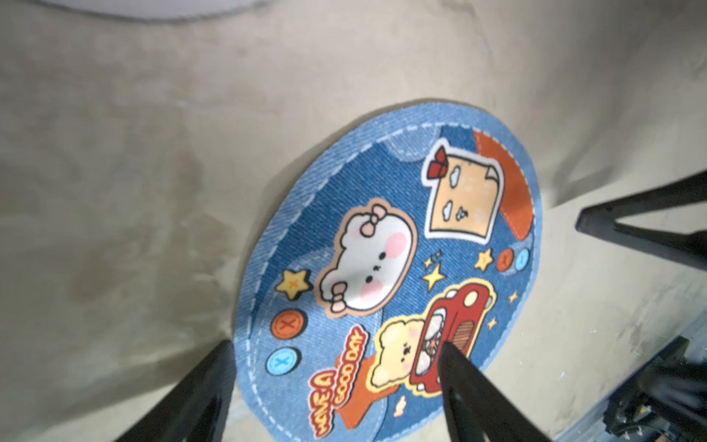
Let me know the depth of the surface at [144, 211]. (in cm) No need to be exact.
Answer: Somewhere near 7cm.
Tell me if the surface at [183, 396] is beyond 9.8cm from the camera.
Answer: No.
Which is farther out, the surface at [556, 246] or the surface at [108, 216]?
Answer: Farther: the surface at [556, 246]
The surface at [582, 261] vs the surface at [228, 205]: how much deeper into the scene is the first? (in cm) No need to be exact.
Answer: My estimate is 10cm.
